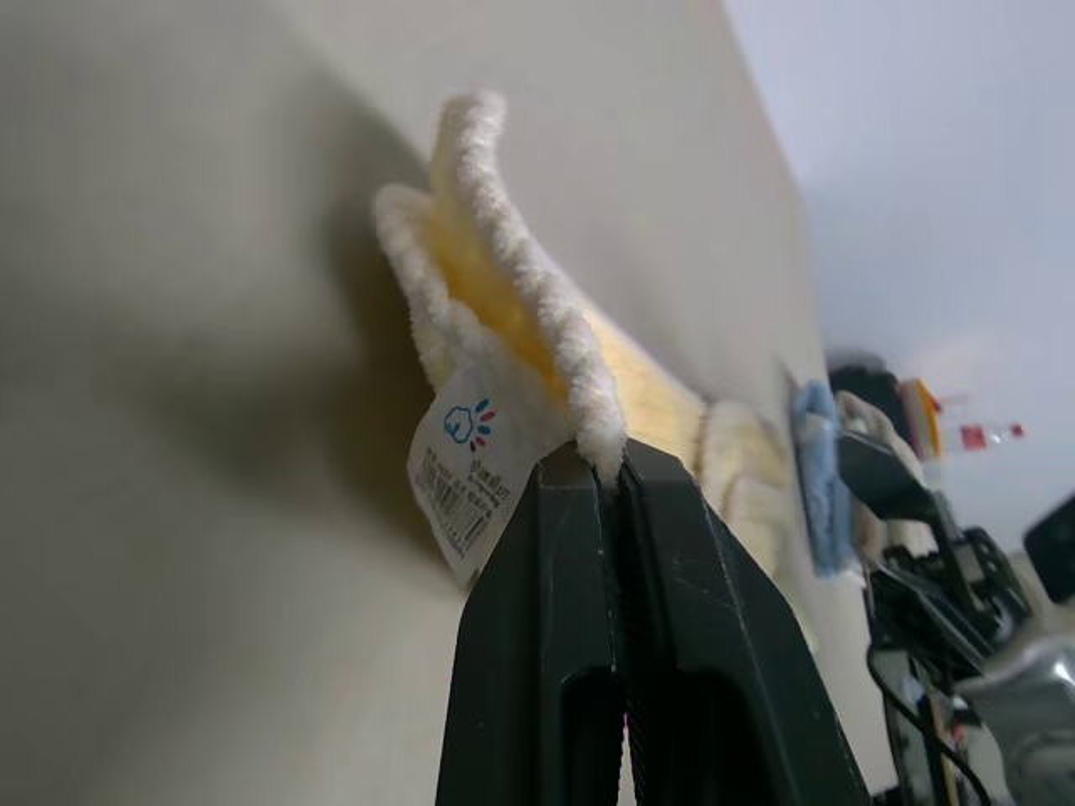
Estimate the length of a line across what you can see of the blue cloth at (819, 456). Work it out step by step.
Actual span ~ 16.6 cm
Edge pixels: (809, 382), (837, 573)
Span in the image = sqrt((837 - 809)**2 + (573 - 382)**2) = 193 px
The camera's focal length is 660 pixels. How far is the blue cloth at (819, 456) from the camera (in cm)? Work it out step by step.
Depth = focal length * actual span / span in the image = 660 * 16.6 / 193 = 56.8 cm
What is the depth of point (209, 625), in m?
0.097
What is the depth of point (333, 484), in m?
0.121
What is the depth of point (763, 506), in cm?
32.0
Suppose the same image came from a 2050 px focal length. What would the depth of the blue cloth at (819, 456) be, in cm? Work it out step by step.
Depth = focal length * actual span / span in the image = 2050 * 16.6 / 193 = 176.3 cm
